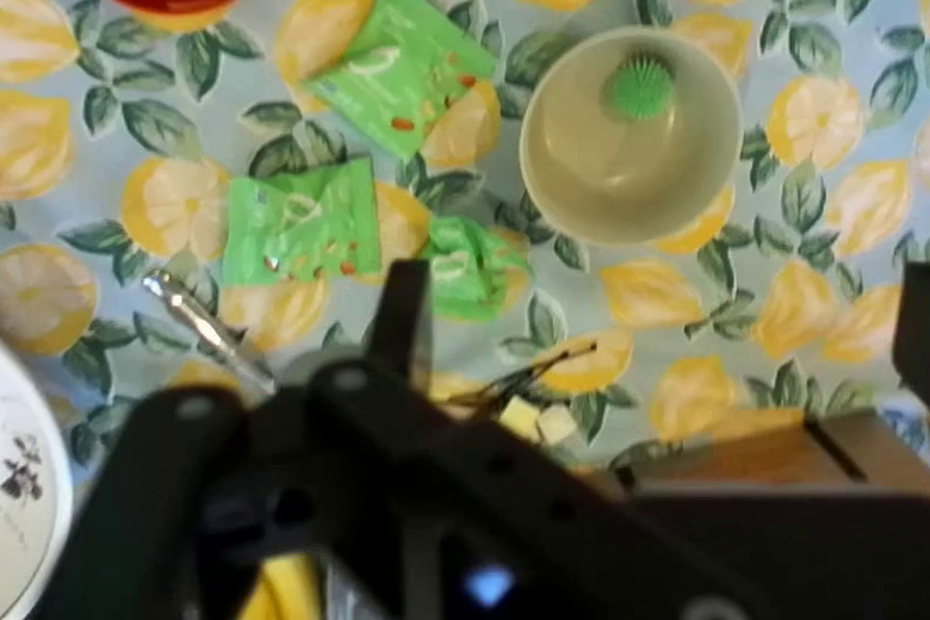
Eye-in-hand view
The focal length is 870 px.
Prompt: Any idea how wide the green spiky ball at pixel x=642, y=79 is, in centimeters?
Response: 4.1cm.

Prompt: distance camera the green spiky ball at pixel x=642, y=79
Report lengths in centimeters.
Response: 56.6cm.

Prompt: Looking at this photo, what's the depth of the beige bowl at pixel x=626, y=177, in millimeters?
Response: 611mm.

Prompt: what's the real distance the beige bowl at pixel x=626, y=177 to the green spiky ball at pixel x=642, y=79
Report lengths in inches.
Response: 3.0in.

